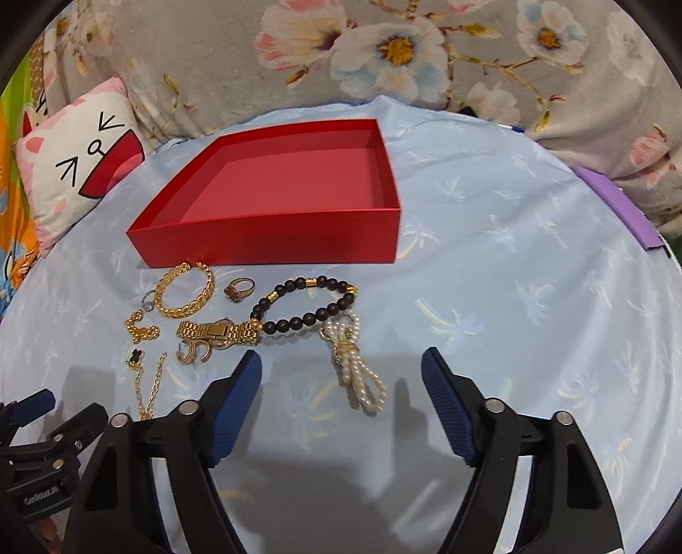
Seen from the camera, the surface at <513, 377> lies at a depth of 0.13 m.
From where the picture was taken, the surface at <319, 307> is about 0.18 m away.
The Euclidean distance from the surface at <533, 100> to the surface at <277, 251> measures 0.57 m.
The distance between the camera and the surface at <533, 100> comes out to 0.32 m.
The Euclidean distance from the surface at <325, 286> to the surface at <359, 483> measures 0.13 m.
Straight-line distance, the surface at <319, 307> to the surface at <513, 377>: 0.14 m.
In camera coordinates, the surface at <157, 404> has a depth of 0.13 m.
